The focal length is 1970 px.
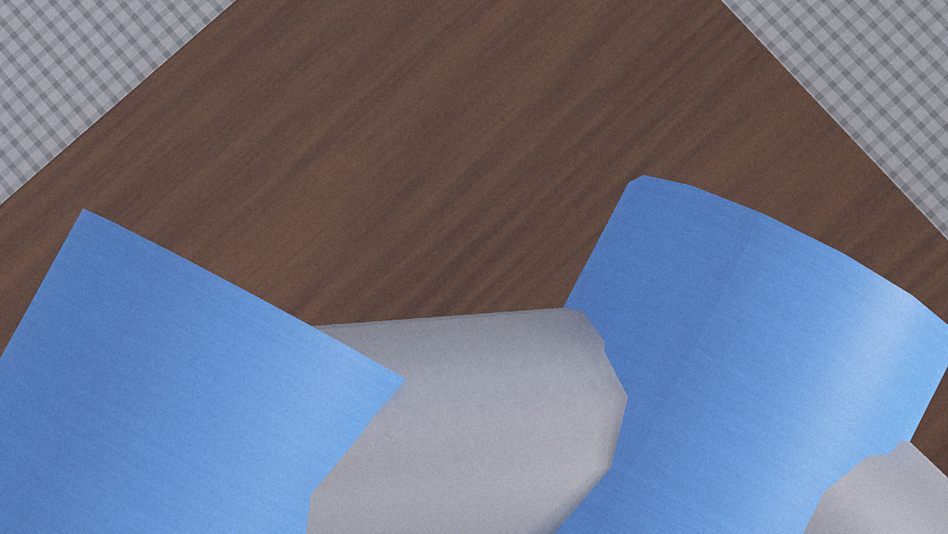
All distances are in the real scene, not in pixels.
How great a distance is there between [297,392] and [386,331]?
0.158 feet

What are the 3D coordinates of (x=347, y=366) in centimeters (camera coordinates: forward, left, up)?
(49.0, 3.1, -2.5)

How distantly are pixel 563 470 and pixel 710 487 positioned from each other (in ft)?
0.124

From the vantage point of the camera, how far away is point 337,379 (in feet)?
1.605

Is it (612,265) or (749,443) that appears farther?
(612,265)

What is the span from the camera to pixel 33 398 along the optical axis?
0.487m

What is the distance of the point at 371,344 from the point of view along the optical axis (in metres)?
0.518

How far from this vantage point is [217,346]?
0.477 metres

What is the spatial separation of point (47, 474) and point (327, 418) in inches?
2.73

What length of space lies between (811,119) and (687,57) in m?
0.065

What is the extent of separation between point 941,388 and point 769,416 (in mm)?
423

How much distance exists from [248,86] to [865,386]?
1.650ft

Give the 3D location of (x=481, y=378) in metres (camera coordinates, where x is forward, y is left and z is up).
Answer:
(0.512, -0.002, -0.029)

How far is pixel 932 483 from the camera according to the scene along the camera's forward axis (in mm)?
531

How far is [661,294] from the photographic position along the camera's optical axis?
1.705 ft

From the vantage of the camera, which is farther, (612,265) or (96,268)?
(612,265)

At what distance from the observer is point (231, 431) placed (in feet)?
1.571

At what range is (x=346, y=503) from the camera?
49.6 centimetres

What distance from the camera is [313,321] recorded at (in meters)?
0.935

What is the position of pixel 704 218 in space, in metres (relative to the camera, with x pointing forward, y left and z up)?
(0.521, -0.061, 0.013)
